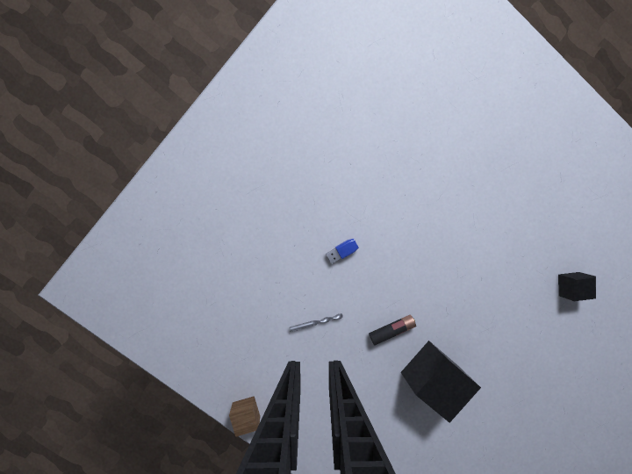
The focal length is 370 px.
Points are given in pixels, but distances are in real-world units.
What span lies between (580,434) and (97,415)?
143.9cm

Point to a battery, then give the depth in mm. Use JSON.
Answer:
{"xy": [392, 329], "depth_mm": 389}

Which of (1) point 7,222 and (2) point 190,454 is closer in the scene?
(1) point 7,222

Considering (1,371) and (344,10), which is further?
(1,371)

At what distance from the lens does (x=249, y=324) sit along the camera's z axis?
0.390 metres

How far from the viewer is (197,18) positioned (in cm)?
118.6

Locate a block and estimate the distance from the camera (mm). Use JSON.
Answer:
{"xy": [439, 382], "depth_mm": 363}

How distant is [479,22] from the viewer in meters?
0.377

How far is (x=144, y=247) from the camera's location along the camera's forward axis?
0.372 metres

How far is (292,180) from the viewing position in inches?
14.87

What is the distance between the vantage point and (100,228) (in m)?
0.367

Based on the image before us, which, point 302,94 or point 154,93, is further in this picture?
point 154,93

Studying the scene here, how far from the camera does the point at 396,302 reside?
0.401 meters

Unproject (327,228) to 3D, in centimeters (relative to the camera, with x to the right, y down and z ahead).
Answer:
(1.3, -0.9, 38.6)

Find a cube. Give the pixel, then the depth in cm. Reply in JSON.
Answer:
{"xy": [244, 416], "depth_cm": 37.4}

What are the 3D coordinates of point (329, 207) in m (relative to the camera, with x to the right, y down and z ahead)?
(0.014, -0.031, 0.384)

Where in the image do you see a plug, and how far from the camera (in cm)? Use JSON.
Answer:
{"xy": [342, 250], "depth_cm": 38.0}

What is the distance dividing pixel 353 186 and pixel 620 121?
0.997ft

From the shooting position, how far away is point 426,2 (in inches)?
14.58

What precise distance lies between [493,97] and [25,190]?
1397 millimetres

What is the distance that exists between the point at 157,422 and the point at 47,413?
372 mm
